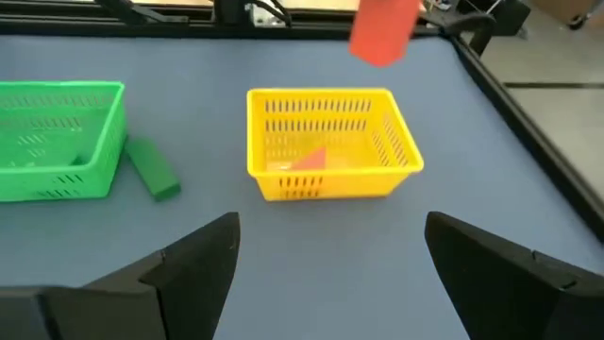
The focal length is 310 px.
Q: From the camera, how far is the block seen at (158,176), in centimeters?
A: 28.2 cm
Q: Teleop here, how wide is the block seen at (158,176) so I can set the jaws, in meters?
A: 0.027 m
